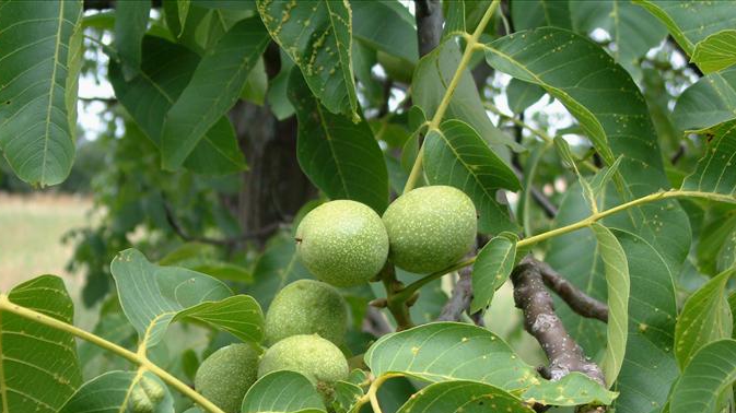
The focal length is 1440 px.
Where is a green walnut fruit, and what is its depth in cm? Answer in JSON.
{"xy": [430, 228], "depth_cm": 69.0}
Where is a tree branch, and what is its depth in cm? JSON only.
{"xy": [563, 363], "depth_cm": 68.9}
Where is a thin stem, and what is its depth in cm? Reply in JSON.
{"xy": [176, 387], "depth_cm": 60.9}
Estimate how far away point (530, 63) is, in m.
0.75
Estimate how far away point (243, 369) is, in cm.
68.9
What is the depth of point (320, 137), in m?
0.84
